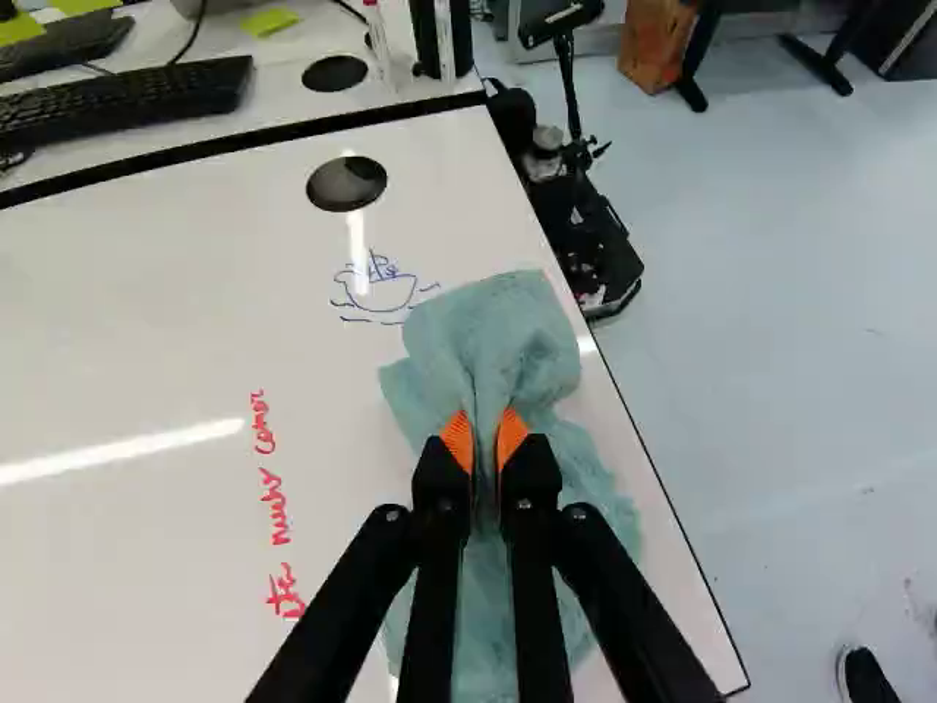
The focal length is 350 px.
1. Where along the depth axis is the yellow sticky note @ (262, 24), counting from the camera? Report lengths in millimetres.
approx. 538 mm
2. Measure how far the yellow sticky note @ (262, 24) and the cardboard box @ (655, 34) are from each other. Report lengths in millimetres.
approx. 1825 mm
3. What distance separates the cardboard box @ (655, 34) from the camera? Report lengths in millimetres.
approx. 1568 mm
